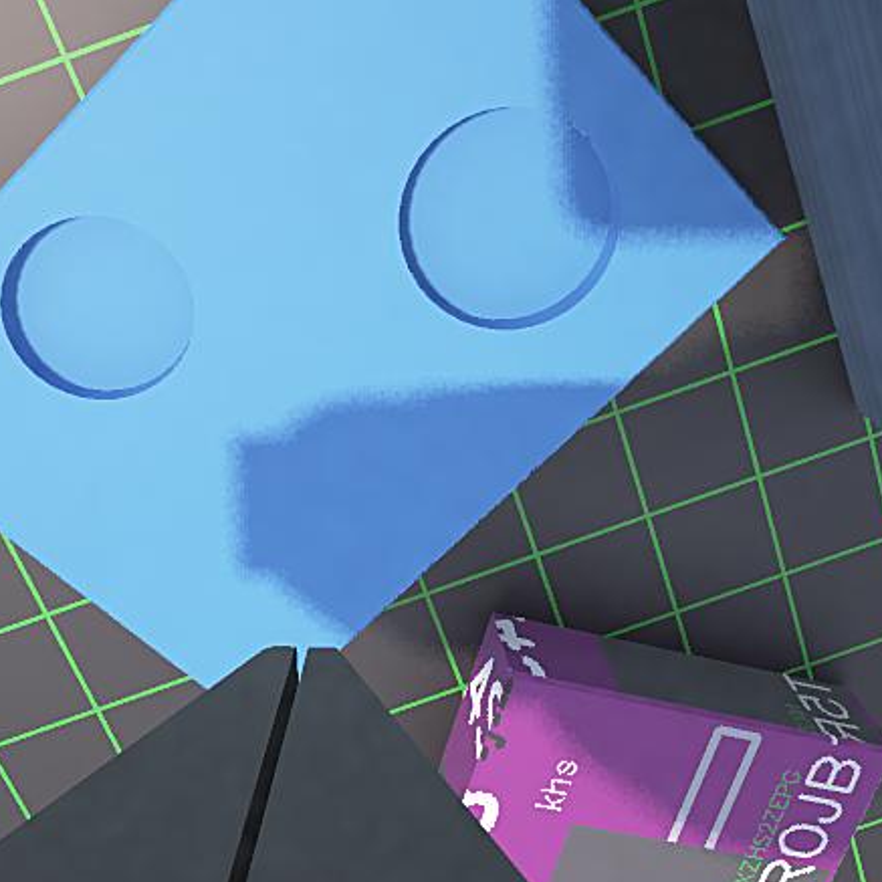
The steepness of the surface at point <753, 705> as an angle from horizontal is 90 deg.
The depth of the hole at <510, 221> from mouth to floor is 0.005 m.
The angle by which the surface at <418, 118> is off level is 0 deg.
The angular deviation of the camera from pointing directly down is 22 deg.
